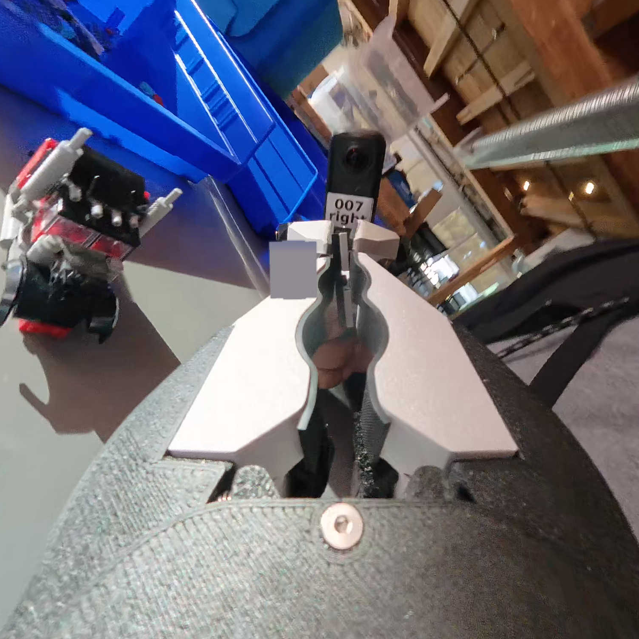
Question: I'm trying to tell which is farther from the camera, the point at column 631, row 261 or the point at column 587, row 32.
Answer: The point at column 587, row 32.

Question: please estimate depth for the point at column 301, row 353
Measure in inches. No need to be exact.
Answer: 3 in.

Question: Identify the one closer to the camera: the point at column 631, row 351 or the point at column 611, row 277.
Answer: The point at column 631, row 351.

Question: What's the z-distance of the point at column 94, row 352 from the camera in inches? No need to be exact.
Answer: 7 in.

